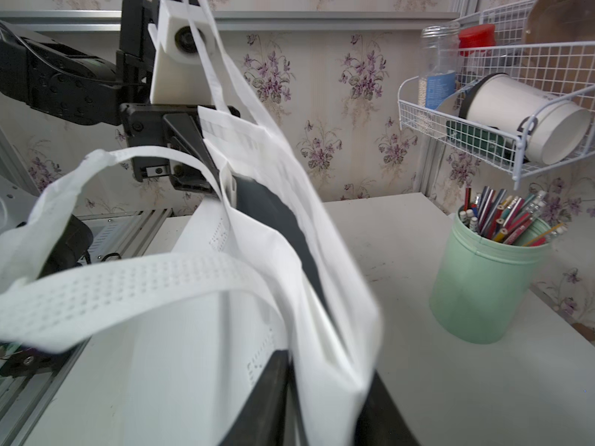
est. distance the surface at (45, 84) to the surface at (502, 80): 51 centimetres.
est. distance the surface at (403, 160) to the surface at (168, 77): 65 centimetres.
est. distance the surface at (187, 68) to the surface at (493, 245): 35 centimetres.
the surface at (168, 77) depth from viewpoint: 22 centimetres.
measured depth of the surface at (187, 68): 21 centimetres.
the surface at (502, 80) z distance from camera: 31 centimetres.
